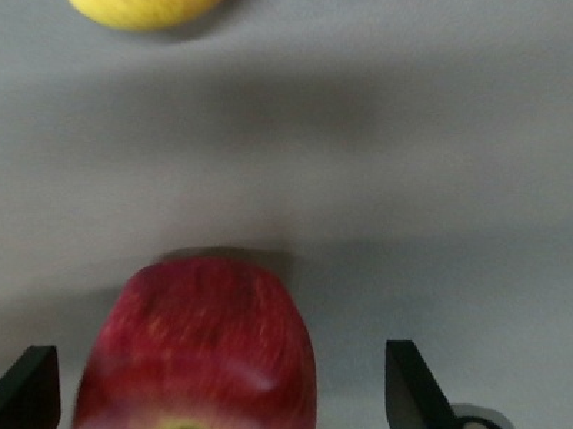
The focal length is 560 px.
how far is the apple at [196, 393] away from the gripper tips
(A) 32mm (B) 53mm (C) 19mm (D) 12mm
(A) 32mm
